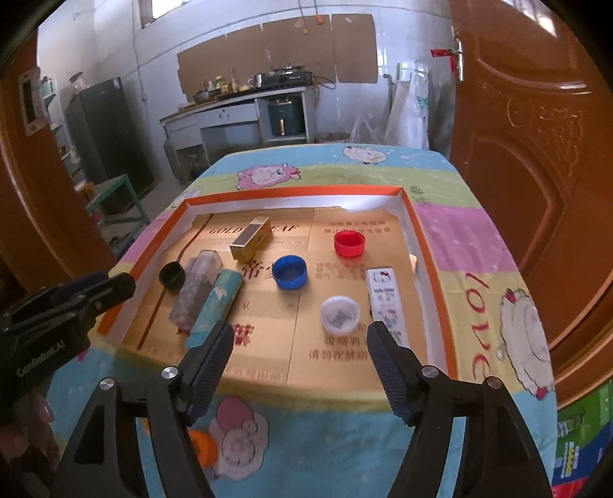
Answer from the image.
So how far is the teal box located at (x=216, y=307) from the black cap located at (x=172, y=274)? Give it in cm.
7.8
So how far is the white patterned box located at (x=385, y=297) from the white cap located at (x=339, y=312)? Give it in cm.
3.8
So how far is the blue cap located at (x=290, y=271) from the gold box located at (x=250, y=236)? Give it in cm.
5.6
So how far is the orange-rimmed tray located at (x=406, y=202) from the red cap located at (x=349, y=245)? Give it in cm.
8.7
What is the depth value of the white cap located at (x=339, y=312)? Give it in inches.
6.9
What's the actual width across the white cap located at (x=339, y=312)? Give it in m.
0.031
